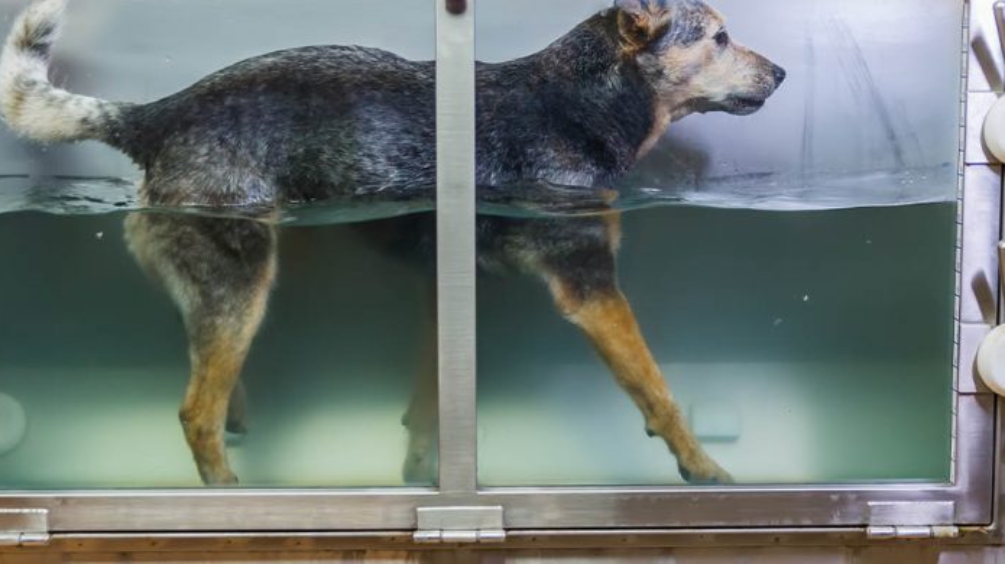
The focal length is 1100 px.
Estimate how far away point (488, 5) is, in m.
1.409
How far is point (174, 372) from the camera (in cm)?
148.0
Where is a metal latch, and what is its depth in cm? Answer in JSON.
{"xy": [3, 527], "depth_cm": 145.6}
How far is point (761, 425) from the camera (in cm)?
149.4
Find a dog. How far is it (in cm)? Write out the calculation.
Pixel: (394, 158)
Opposite edges: (6, 123), (781, 83)
Size in the image = √((781 − 6)² + (123 − 83)²) = 776 px
Real size ≈ 100.8 cm
Depth = focal length × real size / size in the image = 1100 × 100.8 / 776 = 142.9 cm
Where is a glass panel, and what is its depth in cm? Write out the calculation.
Pixel: (197, 245)
Opposite edges: (149, 483), (240, 2)
Size in the image = √((240 − 149)² + (483 − 2)²) = 490 px
Real size ≈ 64.6 cm
Depth = focal length × real size / size in the image = 1100 × 64.6 / 490 = 145.0 cm
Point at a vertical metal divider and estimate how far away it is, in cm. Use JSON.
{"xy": [457, 253], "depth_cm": 142.7}
